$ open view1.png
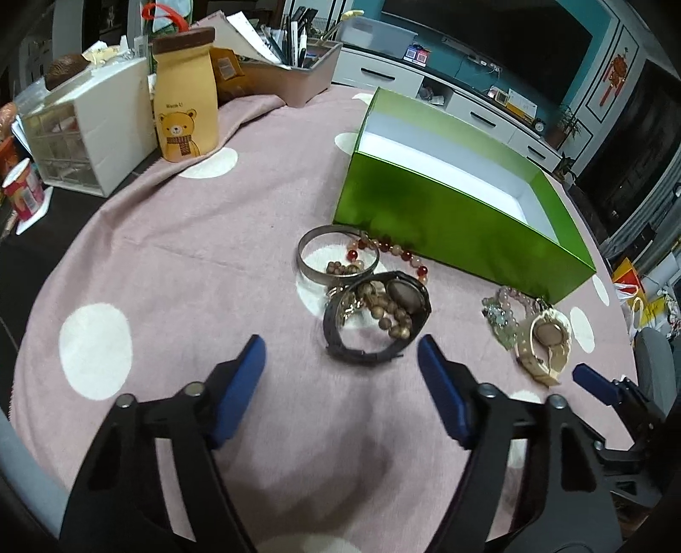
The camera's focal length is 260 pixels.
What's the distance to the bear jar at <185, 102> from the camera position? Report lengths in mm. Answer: 176
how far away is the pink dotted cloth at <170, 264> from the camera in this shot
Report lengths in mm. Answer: 161
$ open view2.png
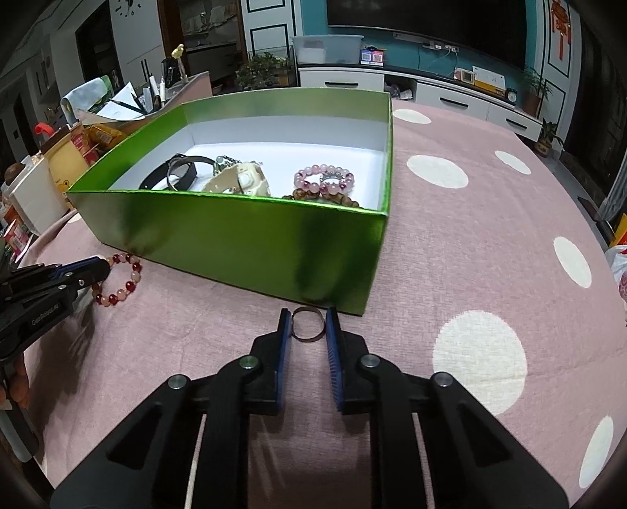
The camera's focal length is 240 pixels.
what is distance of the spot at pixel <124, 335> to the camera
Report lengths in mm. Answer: 126
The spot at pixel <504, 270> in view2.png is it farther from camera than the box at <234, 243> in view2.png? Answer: Yes
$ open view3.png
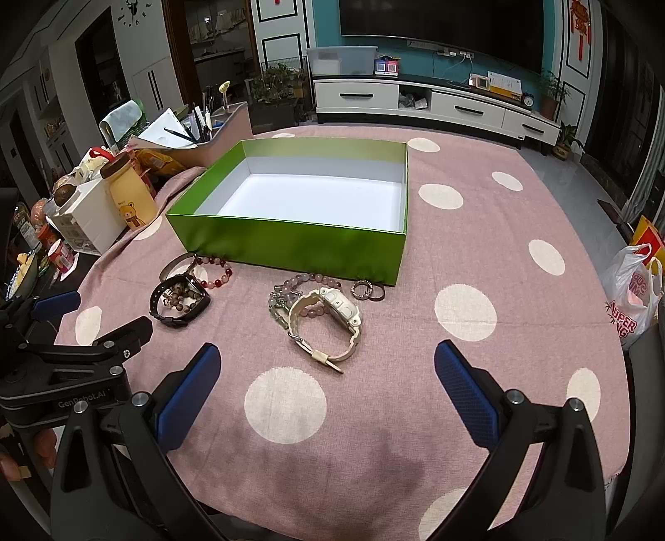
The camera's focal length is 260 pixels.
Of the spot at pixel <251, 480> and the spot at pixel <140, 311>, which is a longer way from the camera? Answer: spot at pixel <140, 311>
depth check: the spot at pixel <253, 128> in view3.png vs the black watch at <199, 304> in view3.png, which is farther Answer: spot at pixel <253, 128> in view3.png
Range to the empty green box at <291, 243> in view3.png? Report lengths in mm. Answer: 249
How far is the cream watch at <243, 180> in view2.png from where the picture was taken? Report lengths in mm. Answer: 157
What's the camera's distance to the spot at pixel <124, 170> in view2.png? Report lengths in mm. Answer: 204
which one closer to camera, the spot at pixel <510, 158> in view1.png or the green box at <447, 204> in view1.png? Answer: green box at <447, 204> in view1.png
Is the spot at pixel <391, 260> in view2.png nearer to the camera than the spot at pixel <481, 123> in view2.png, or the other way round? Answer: spot at pixel <391, 260> in view2.png
